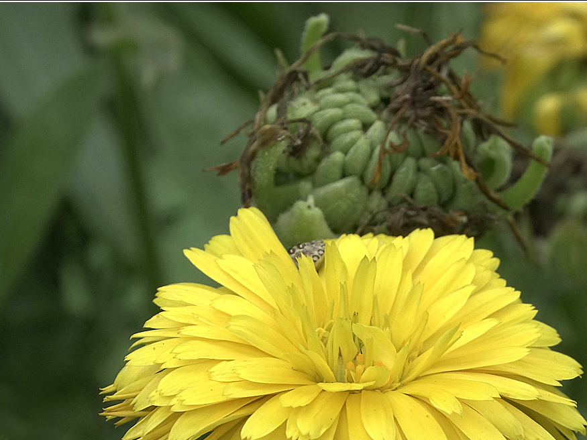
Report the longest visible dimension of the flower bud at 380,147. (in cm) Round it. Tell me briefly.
4 cm.
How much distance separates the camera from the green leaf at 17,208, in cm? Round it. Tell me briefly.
25 cm or so.
